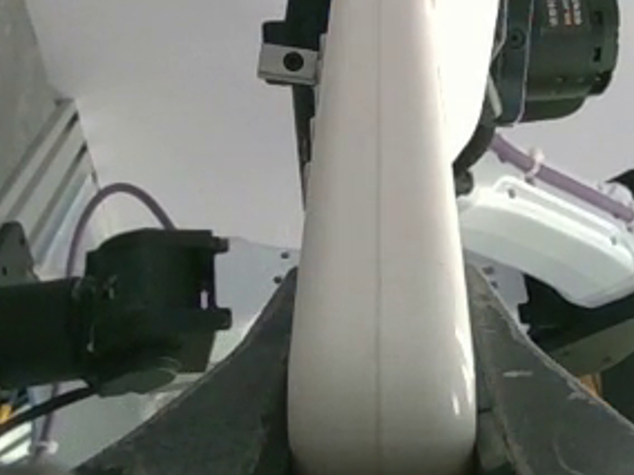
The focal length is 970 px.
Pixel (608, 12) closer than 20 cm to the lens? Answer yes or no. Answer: No
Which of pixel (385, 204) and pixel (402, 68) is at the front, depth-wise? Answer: Pixel (385, 204)
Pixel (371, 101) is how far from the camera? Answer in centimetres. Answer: 11.8 cm
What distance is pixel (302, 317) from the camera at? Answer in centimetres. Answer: 9.0 cm
